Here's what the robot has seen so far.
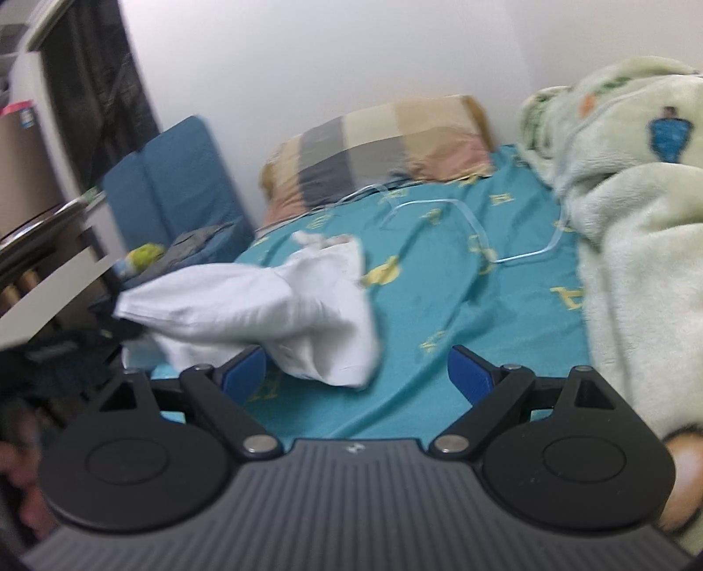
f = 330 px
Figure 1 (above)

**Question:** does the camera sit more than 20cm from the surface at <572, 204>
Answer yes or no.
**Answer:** Yes.

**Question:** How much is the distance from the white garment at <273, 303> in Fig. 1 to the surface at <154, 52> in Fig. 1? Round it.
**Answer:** It comes to 155cm.

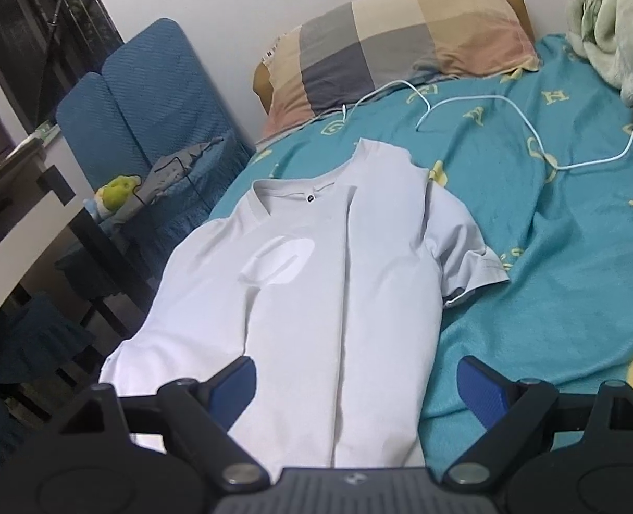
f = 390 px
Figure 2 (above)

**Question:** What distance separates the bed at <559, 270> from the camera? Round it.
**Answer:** The camera is 29cm from the bed at <559, 270>.

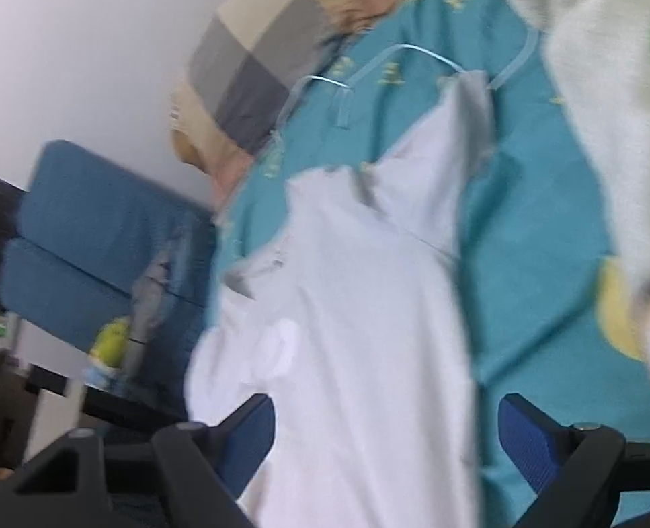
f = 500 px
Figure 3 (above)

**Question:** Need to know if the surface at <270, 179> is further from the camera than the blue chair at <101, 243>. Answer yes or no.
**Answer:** No.

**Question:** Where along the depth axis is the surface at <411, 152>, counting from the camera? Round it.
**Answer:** 46cm, roughly.

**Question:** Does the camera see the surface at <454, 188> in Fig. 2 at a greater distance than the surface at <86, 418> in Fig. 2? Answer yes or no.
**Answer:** Yes.

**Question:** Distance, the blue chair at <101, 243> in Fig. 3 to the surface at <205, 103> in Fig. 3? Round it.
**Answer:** Around 65cm.

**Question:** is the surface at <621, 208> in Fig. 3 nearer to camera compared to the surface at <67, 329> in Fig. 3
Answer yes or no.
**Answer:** Yes.

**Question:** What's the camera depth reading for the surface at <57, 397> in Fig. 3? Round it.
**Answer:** 90cm.

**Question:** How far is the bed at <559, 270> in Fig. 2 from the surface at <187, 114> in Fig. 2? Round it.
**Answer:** ~132cm

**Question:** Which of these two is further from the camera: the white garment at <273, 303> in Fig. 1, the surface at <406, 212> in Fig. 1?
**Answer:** The surface at <406, 212> in Fig. 1 is more distant.

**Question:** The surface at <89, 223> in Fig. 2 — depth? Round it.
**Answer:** It's roughly 81cm from the lens.

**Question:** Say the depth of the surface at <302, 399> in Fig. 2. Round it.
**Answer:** Somewhere near 27cm.

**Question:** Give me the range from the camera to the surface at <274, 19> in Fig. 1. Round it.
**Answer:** Maybe 97cm.

